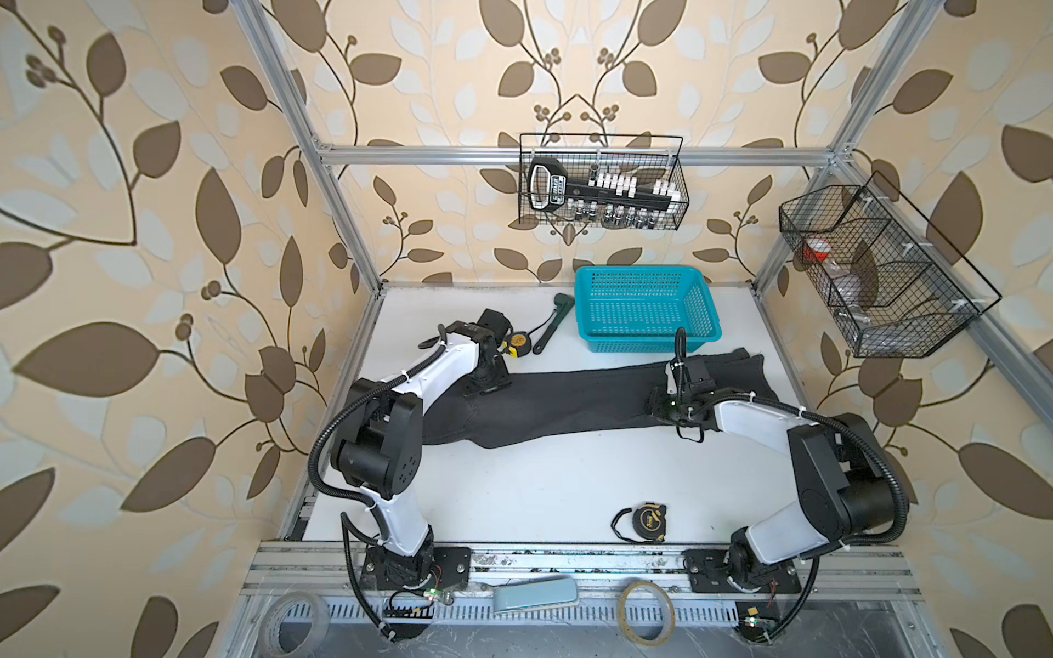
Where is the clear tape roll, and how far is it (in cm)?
(270, 622), 67.9 cm
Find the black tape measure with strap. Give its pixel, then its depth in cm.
(650, 521), 78.5 cm
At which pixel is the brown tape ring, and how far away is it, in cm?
(671, 614), 67.6 cm
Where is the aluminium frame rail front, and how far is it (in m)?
(271, 566), 0.771 m
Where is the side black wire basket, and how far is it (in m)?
(891, 284), 0.750 m
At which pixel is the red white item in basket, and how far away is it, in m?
(819, 253), 0.823 m
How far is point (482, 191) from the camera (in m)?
1.015
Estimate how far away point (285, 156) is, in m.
0.862
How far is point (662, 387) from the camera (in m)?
0.873
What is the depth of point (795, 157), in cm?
93.6
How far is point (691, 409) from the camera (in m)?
0.707
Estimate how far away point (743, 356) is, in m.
1.051
